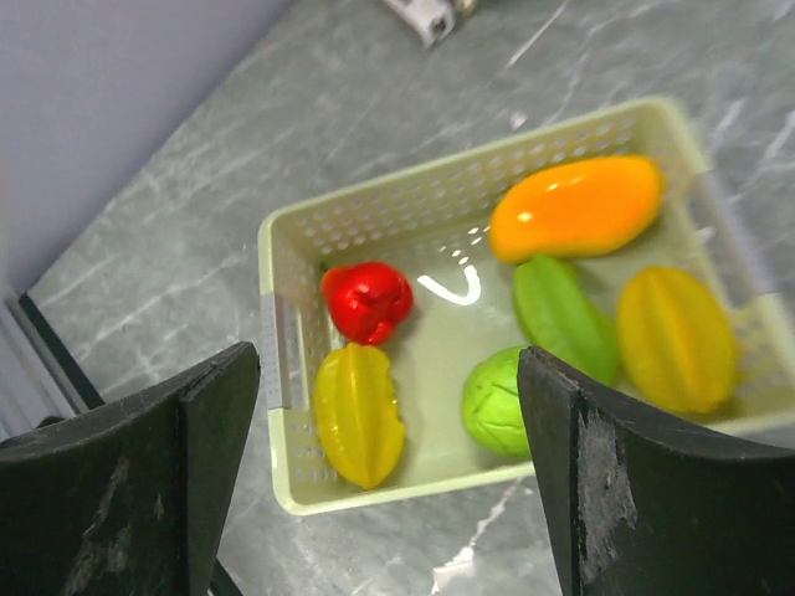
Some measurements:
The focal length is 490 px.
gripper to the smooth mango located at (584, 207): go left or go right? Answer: Looks like right.
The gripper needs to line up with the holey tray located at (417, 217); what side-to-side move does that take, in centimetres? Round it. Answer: For the holey tray located at (417, 217): 1 cm to the right.
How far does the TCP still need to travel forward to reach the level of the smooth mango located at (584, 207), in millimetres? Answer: I'd say 173 mm.
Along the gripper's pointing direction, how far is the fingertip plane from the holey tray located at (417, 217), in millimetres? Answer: It's 205 mm.
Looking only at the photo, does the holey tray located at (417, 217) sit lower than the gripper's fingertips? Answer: No.
